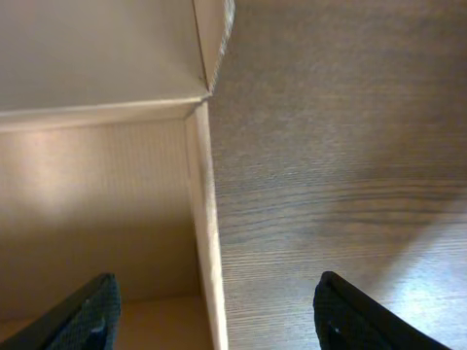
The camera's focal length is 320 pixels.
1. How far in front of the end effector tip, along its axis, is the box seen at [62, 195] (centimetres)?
11.7 cm
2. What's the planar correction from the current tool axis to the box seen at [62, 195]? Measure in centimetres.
10.9 cm to the left, 3.5 cm down
